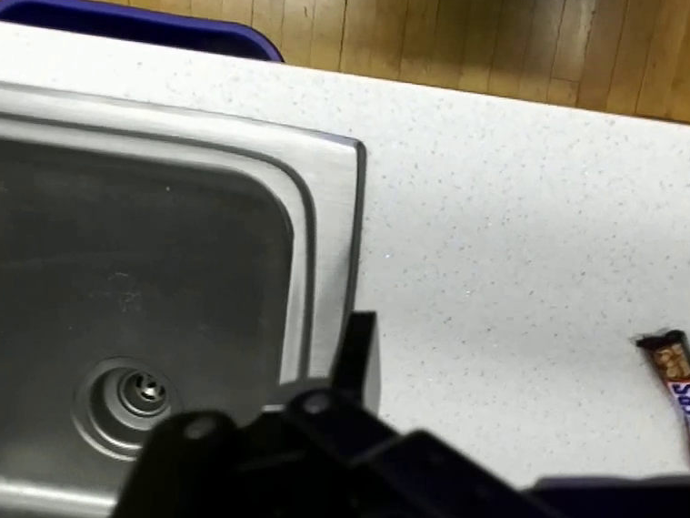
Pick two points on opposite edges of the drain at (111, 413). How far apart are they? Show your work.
Real size ≈ 9.7 cm
Opposite edges: (87, 440), (152, 370)
Size in pixels = √((152 − 87)² + (440 − 370)²) = 96 px
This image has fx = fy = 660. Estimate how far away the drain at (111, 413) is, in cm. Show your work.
Distance from the camera = focal length × real size ÷ size in pixels = 660 × 9.7 ÷ 96 = 66.7 cm
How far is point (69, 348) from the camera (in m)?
0.661
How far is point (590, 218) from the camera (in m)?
0.479
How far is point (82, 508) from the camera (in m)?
0.701
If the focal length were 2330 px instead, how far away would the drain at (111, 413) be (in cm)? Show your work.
Distance from the camera = focal length × real size ÷ size in pixels = 2330 × 9.7 ÷ 96 = 235.4 cm
